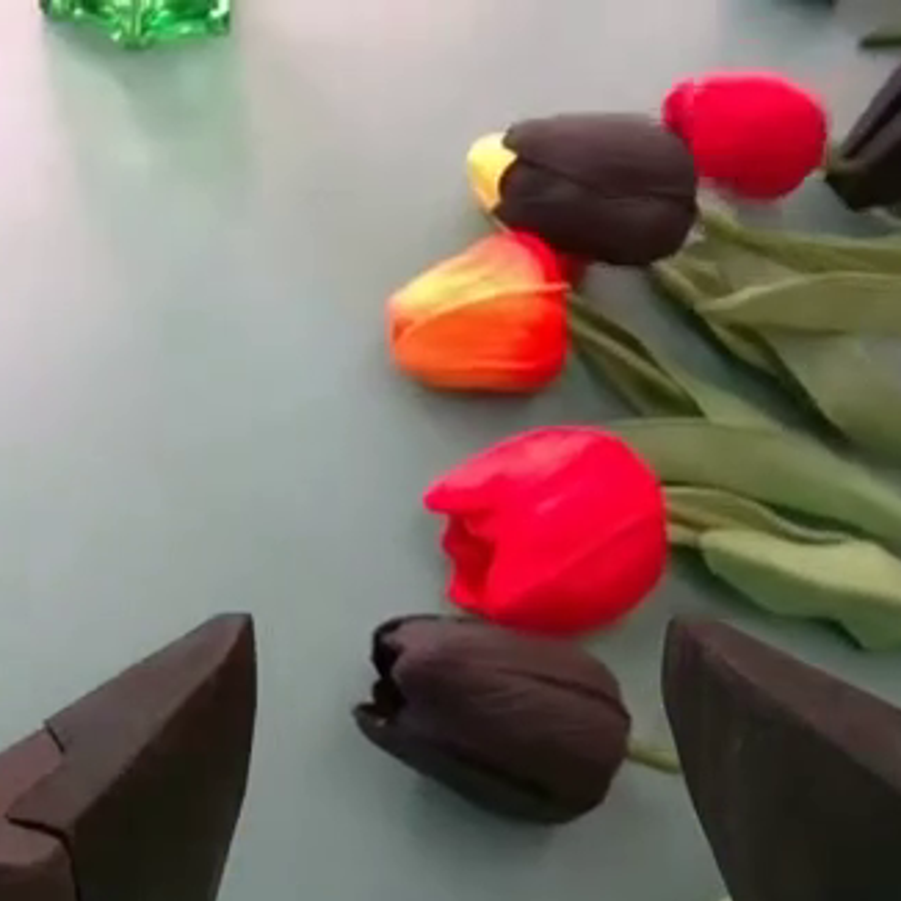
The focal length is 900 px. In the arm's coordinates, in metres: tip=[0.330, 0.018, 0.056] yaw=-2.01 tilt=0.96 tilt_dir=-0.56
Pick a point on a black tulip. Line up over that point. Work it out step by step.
Black tulip: at (498, 714)
Spot straight below the gripper: (389, 811)
Offset right in the picture: about 0.014 m
Offset up in the picture: about 0.009 m
Picture right, in the arm's axes = (cos(yaw), sin(yaw)) = (cos(-2.01), sin(-2.01)) = (-0.425, -0.905)
Picture up, in the arm's axes = (-sin(yaw), cos(yaw)) = (0.905, -0.425)
Move = offset right * picture right + offset up * picture up = 0.014 * (-0.425, -0.905) + 0.009 * (0.905, -0.425) = (0.002, -0.016) m
Goal = tip + move = (0.330, 0.018) + (0.002, -0.016) = (0.332, 0.002) m
Length of the move = sqrt(0.002^2 + (-0.016)^2) = 0.016 m
Already lined up (within 0.02 m)? 0.016 < 0.02, so yes
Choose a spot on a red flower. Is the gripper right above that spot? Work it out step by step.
Red flower: at (554, 543)
Spot straight below the gripper: (389, 811)
Offset right in the picture: about 0.030 m
Offset up in the picture: about 0.048 m
Picture right, in the arm's axes = (cos(yaw), sin(yaw)) = (cos(-2.01), sin(-2.01)) = (-0.425, -0.905)
Picture up, in the arm's axes = (-sin(yaw), cos(yaw)) = (0.905, -0.425)
Move = offset right * picture right + offset up * picture up = 0.030 * (-0.425, -0.905) + 0.048 * (0.905, -0.425) = (0.031, -0.048) m
Goal = tip + move = (0.330, 0.018) + (0.031, -0.048) = (0.361, -0.030) m
Length of the move = sqrt(0.031^2 + (-0.048)^2) = 0.057 m
Lined up (within 0.02 m)? 0.057 >= 0.02, so no
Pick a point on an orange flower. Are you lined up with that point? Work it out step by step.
Orange flower: at (479, 313)
Spot straight below the gripper: (389, 811)
Offset right in the picture: about 0.017 m
Offset up in the picture: about 0.103 m
Picture right, in the arm's axes = (cos(yaw), sin(yaw)) = (cos(-2.01), sin(-2.01)) = (-0.425, -0.905)
Picture up, in the arm's axes = (-sin(yaw), cos(yaw)) = (0.905, -0.425)
Move = offset right * picture right + offset up * picture up = 0.017 * (-0.425, -0.905) + 0.103 * (0.905, -0.425) = (0.086, -0.059) m
Goal = tip + move = (0.330, 0.018) + (0.086, -0.059) = (0.416, -0.041) m
Length of the move = sqrt(0.086^2 + (-0.059)^2) = 0.104 m
Lined up (within 0.02 m)? 0.104 >= 0.02, so no
